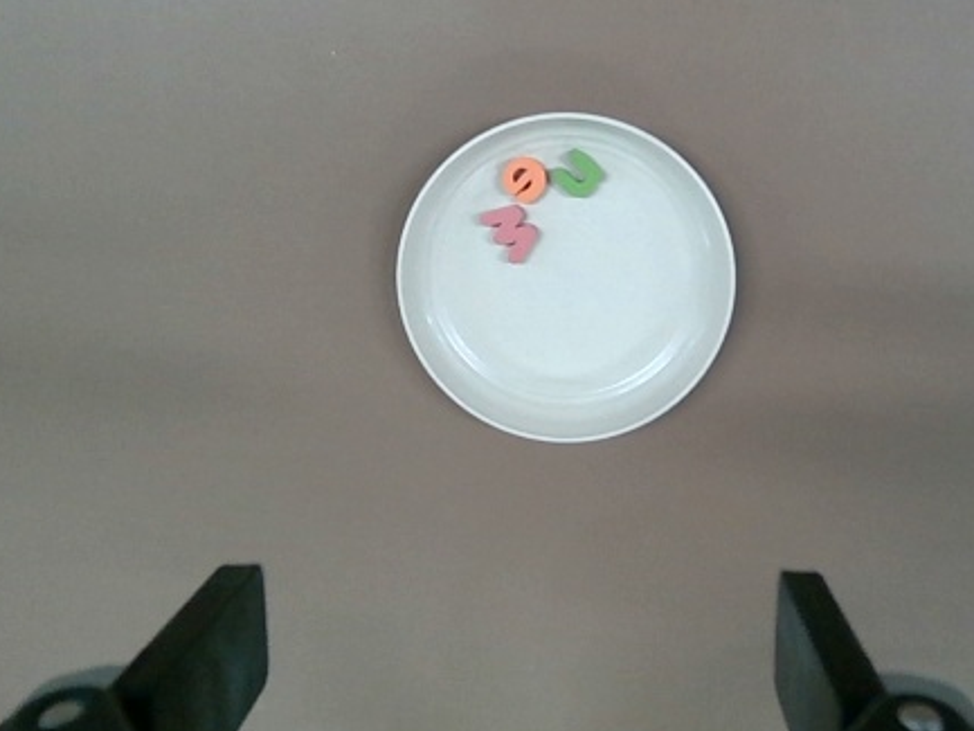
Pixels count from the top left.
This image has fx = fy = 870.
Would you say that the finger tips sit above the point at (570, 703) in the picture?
Yes.

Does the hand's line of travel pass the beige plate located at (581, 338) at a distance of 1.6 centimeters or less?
no

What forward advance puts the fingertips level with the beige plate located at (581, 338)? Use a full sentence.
The beige plate located at (581, 338) lies ahead of the gripper tips, along the gripper axis, by 37.6 centimeters.

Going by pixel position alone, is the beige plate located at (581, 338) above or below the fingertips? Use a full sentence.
The beige plate located at (581, 338) appears above the fingertips in the photo.

